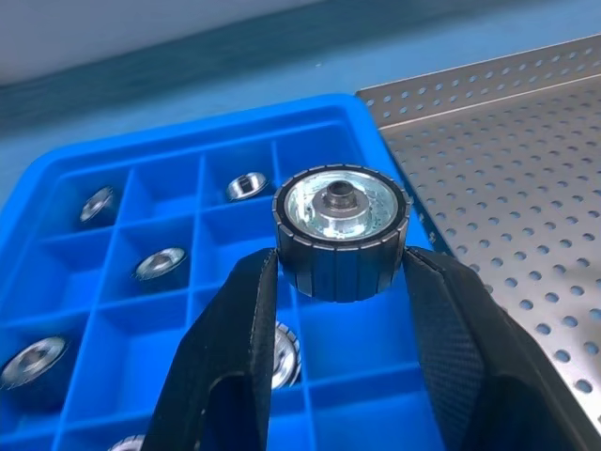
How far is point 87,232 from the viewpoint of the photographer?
214mm

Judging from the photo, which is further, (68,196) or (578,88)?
(578,88)

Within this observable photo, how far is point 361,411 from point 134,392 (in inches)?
4.35

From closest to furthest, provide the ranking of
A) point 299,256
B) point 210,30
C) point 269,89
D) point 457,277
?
point 457,277 → point 299,256 → point 269,89 → point 210,30

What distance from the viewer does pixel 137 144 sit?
24.0 cm

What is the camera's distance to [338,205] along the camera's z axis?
0.330 ft

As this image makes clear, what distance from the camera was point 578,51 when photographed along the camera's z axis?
319mm

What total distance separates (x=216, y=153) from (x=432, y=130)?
0.192 metres

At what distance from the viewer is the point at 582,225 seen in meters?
0.245

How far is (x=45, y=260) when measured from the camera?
0.700 ft

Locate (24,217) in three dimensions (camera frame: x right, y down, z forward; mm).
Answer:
(-157, -7, 210)

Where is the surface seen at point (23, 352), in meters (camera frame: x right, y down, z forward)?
(-0.135, 0.061, 0.179)

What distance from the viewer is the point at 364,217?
100mm

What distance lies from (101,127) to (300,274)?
1.142ft

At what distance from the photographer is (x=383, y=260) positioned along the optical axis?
0.096 metres

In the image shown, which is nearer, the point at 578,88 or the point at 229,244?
the point at 229,244

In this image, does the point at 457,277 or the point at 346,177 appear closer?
the point at 457,277

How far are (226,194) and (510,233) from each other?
195mm

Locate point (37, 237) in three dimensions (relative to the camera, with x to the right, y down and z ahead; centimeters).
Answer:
(-15.2, 0.5, 21.3)

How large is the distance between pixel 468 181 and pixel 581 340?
0.133 meters

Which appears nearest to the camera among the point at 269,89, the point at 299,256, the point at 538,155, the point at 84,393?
the point at 299,256

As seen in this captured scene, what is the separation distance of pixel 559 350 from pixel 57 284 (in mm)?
286

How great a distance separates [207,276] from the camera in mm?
205
